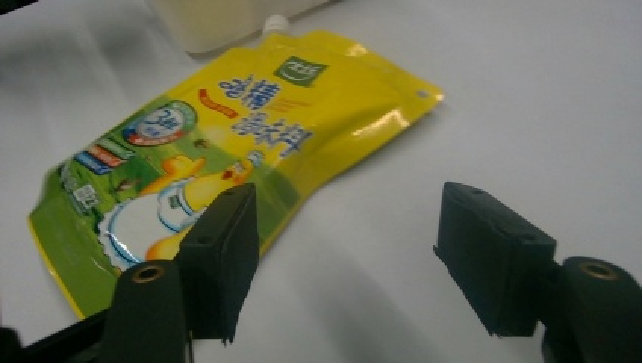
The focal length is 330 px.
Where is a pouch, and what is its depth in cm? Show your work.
Position in the image: (227, 142)
Opposite edges: (56, 281), (380, 58)
Size in the image = √((380 - 56)² + (281 - 58)²) = 393 px
Actual size ≈ 19.7 cm
Depth = focal length · actual size / size in the image = 330 · 19.7 / 393 = 16.5 cm
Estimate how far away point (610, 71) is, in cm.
19.5
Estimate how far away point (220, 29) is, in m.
0.238
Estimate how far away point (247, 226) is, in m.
0.087
